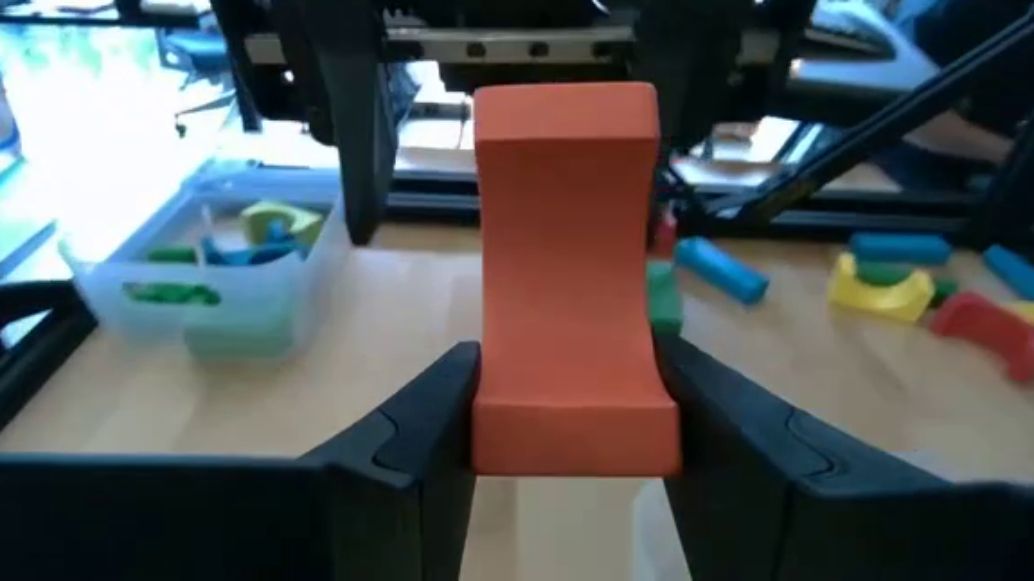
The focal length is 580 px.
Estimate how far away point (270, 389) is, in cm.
35.8
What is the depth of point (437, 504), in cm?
6.6
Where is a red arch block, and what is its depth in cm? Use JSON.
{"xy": [576, 411], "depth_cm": 8.2}
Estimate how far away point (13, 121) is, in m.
2.440
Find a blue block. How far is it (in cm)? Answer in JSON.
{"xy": [700, 256], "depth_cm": 47.3}
